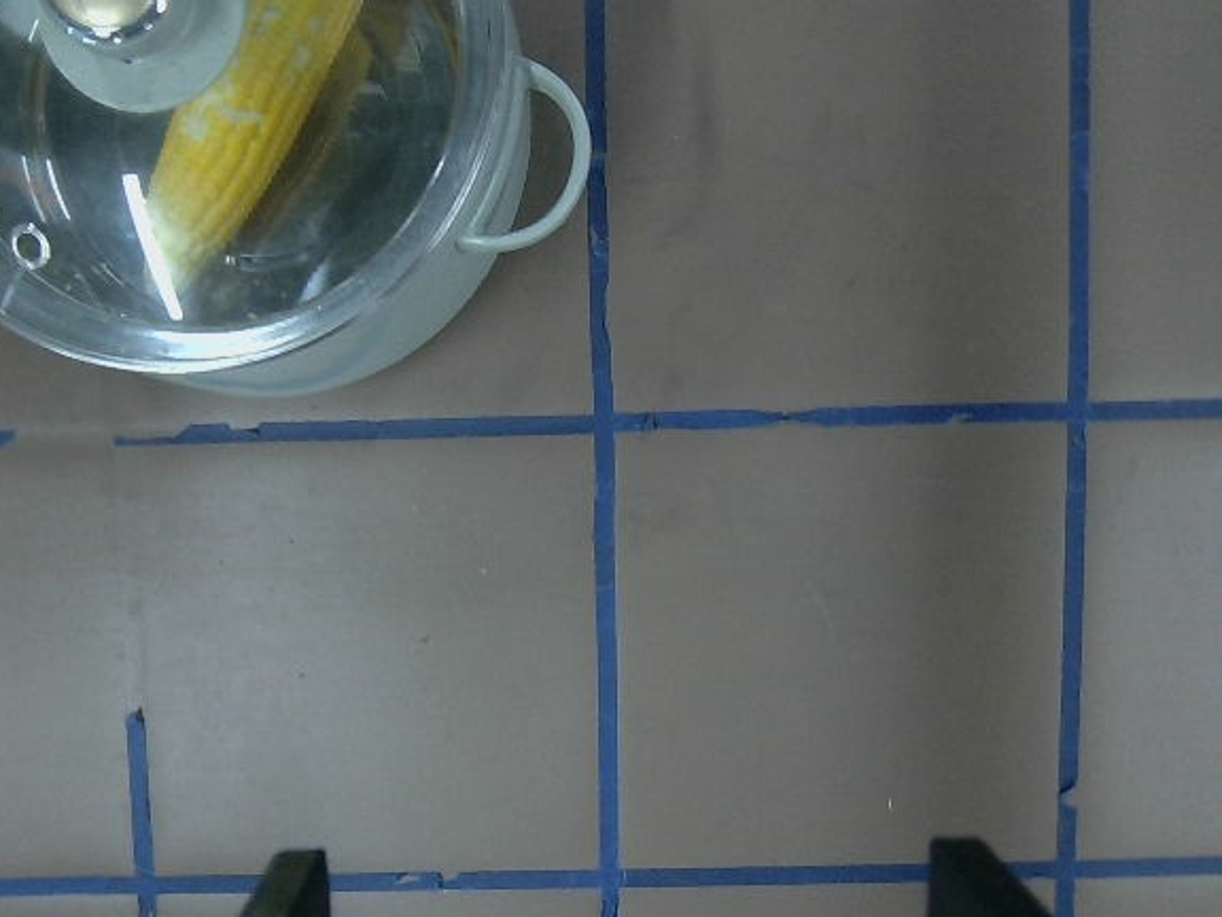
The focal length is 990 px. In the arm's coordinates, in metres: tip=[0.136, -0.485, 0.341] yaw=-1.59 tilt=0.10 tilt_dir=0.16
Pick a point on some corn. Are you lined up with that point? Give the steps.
Corn: at (232, 136)
Where the gripper would land: (588, 610)
Offset right in the image: about -0.143 m
Offset up in the image: about 0.212 m
Image right, in the arm's axes = (cos(yaw), sin(yaw)) = (cos(-1.59), sin(-1.59)) = (-0.019, -1.000)
Image up, in the arm's axes = (-sin(yaw), cos(yaw)) = (1.000, -0.019)
Move = offset right * image right + offset up * image up = -0.143 * (-0.019, -1.000) + 0.212 * (1.000, -0.019) = (0.215, 0.139) m
Target = tip + move = (0.136, -0.485) + (0.215, 0.139) = (0.351, -0.346) m
Length of the move = sqrt(0.215^2 + 0.139^2) = 0.256 m
Lined up (within 0.02 m)? 0.256 >= 0.02, so no
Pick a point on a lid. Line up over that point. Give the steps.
Lid: at (166, 185)
Where the gripper would land: (588, 610)
Offset right in the image: about -0.173 m
Offset up in the image: about 0.194 m
Image right, in the arm's axes = (cos(yaw), sin(yaw)) = (cos(-1.59), sin(-1.59)) = (-0.019, -1.000)
Image up, in the arm's axes = (-sin(yaw), cos(yaw)) = (1.000, -0.019)
Move = offset right * image right + offset up * image up = -0.173 * (-0.019, -1.000) + 0.194 * (1.000, -0.019) = (0.197, 0.169) m
Target = tip + move = (0.136, -0.485) + (0.197, 0.169) = (0.333, -0.316) m
Length of the move = sqrt(0.197^2 + 0.169^2) = 0.260 m
Lined up already (within 0.02 m)? 0.260 >= 0.02, so no
